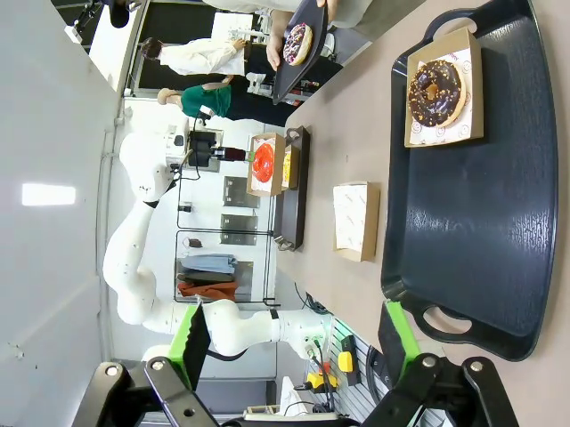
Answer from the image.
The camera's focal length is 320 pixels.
distance from camera to point (237, 98) (m) ... 2.82
farther object (point (183, 253) | point (85, 200)) ... point (183, 253)
true distance point (237, 98) to point (85, 200) (m) ... 2.07
distance from camera to point (154, 76) (m) ... 4.10
nearer item, point (86, 38) vs point (229, 50) ... point (229, 50)
